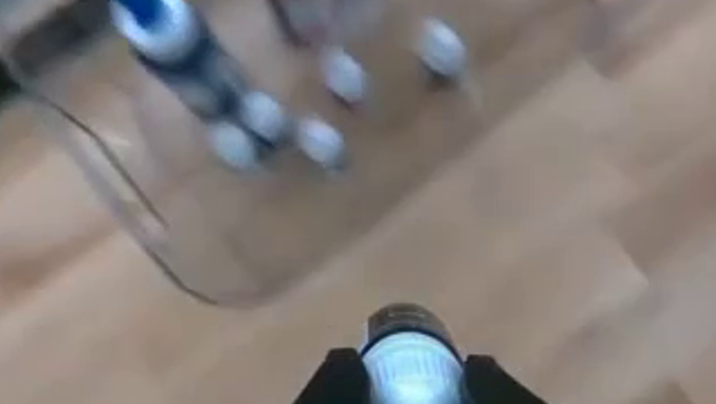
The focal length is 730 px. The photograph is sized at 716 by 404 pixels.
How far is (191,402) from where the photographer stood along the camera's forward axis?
1.205 feet

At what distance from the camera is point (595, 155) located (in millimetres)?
370

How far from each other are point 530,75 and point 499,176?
5.5 centimetres

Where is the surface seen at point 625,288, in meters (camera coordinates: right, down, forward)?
(0.133, 0.043, 0.357)

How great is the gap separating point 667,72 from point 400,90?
0.447 ft

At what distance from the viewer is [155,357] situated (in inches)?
14.69

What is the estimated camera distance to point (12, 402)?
0.376m

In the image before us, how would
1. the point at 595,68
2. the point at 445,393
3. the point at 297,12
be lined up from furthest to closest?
1. the point at 595,68
2. the point at 297,12
3. the point at 445,393

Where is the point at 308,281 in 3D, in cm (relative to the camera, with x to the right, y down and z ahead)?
(-2.5, 4.1, 37.2)

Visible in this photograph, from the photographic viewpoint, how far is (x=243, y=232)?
38.0 centimetres

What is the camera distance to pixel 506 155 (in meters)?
0.375

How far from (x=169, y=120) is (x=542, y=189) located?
0.199m

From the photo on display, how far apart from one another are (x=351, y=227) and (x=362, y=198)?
0.016 m

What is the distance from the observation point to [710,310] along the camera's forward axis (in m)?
0.351

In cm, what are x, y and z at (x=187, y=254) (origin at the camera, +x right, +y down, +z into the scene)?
(-8.9, 2.8, 38.1)

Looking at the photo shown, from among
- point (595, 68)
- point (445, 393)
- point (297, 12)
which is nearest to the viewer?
point (445, 393)

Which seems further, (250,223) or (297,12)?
(250,223)

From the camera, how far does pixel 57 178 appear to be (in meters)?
0.396

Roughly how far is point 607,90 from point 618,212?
0.063 meters

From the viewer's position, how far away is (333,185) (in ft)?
1.247

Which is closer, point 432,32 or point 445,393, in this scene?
point 445,393

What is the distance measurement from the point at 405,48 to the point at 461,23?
0.032 metres

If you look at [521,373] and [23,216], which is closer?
[521,373]
